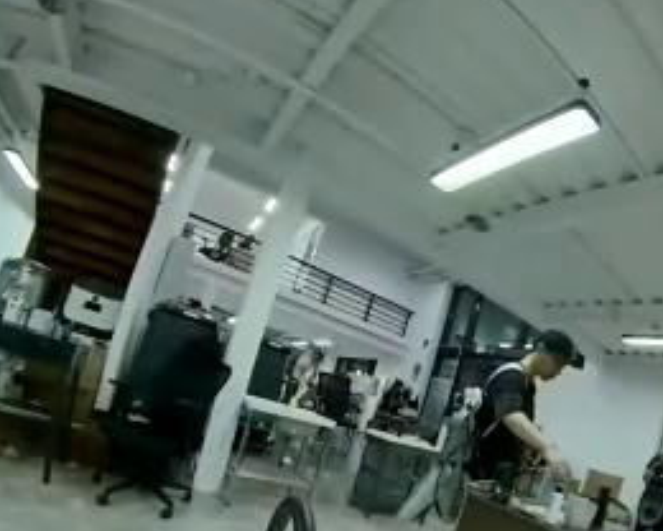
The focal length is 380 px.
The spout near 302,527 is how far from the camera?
35 cm
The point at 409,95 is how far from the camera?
254 cm
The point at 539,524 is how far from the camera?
101 cm
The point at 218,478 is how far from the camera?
267 cm
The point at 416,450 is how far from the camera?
315 cm
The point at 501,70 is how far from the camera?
206 cm
